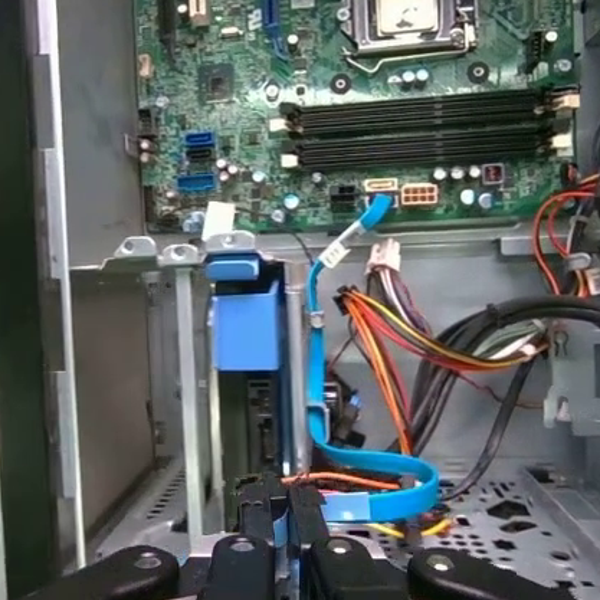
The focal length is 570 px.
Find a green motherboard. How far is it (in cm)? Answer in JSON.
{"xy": [321, 74], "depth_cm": 33.0}
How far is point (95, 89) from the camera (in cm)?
29.3
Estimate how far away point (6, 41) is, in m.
0.191
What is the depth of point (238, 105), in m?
0.338
